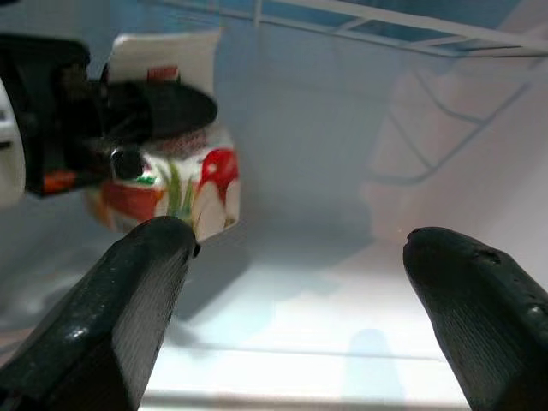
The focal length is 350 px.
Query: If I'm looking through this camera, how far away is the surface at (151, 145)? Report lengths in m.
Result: 0.165 metres
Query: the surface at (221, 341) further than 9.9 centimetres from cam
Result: yes
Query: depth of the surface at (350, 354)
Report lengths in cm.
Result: 19.5 centimetres
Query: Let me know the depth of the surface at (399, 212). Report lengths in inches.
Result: 12.9 inches
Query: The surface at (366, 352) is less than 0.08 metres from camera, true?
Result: no
